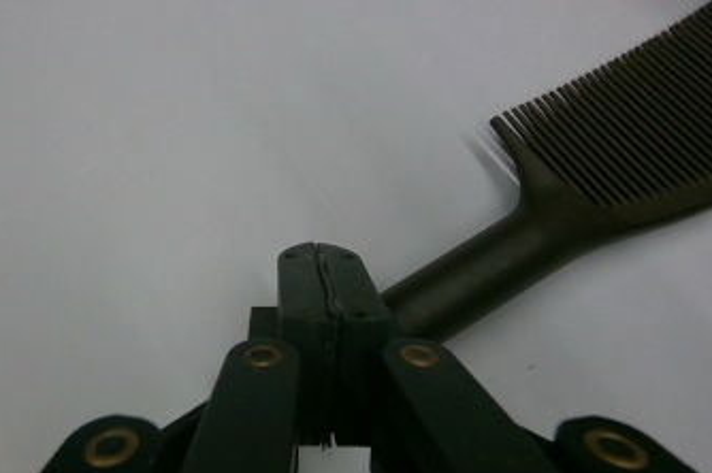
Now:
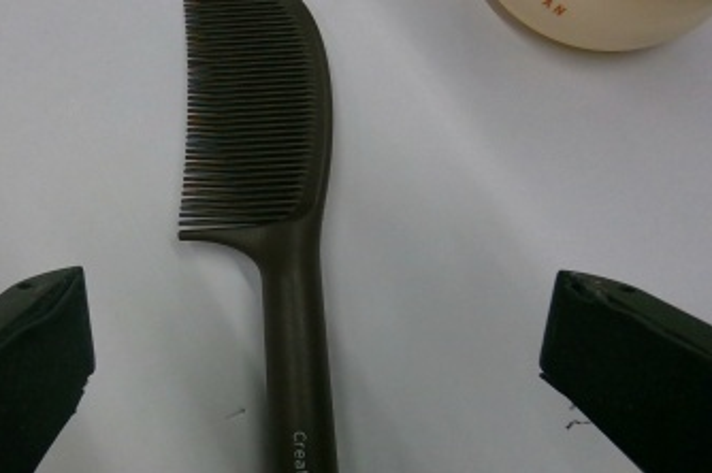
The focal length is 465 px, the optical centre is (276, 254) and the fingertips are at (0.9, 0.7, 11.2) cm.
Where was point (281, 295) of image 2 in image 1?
[511, 236]
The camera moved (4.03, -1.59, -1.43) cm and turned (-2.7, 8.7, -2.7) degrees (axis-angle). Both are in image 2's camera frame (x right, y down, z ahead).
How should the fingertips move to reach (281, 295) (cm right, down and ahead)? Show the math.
In image 1: (511, 236)
Lens distortion: small
Corrected for the turn = (511, 236) rotated by (2.7, -8.7, 2.7) degrees = (430, 225)
Disparity in x = 430 - 281 = 149 px
Pixels from centre = 430 - 276 = 154 px
Depth = (focal length * move right - pixels from centre * move ahead) / disparity = (465 * 4.03 - 154 * (-1.43)) / 149 = (1873.95 - (-220.22)) / 149 = 2094.17 / 149 = 14.1 cm
Right of the camera = (x - centre x) * depth / focal length = (281 - 276) * 14.1 / 465 = 0.2 cm
Down from the camera = (y - centre y) * depth / focal length = (295 - 254) * 14.1 / 465 = 1.2 cm
From the fingertips = (right, down, depth) - fingertips = (0.2, 1.2, 14.1) - (0.9, 0.7, 11.2) = (-0.7, 0.5, 2.9) cm
Between the fingers? no
